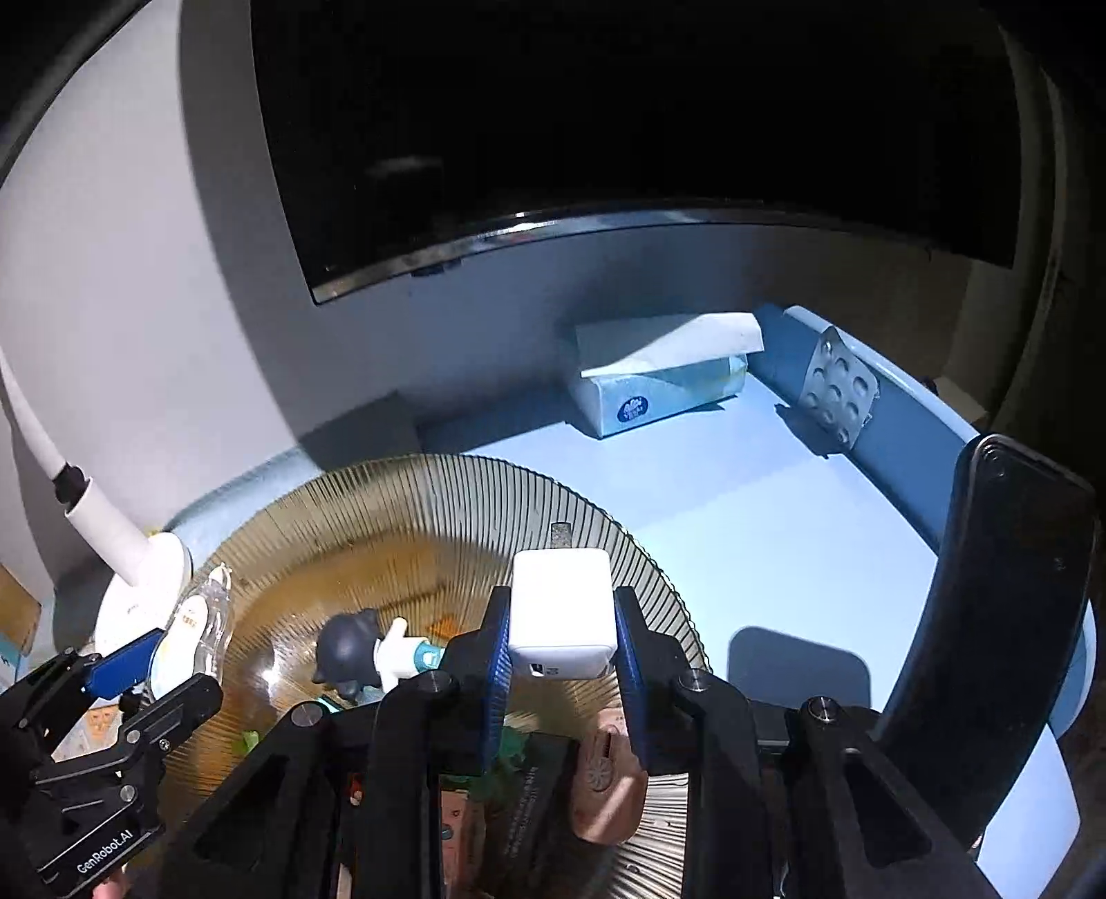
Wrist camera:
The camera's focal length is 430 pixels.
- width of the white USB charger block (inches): 1.0
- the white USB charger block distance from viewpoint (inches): 3.8
